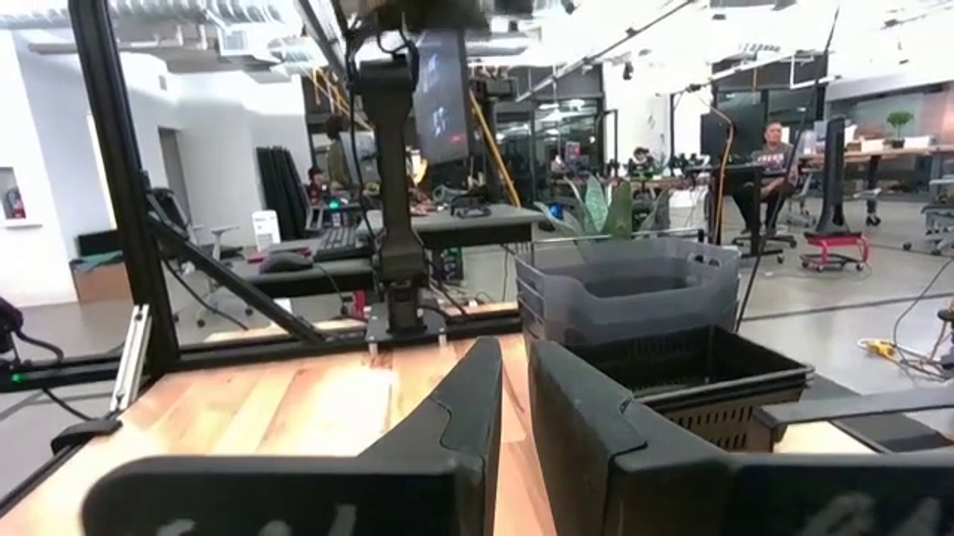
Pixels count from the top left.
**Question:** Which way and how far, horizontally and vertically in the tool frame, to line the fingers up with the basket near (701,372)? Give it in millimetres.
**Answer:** Right: 199 mm and down: 188 mm.

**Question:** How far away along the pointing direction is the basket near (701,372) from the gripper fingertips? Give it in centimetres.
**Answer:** 28.6 cm.

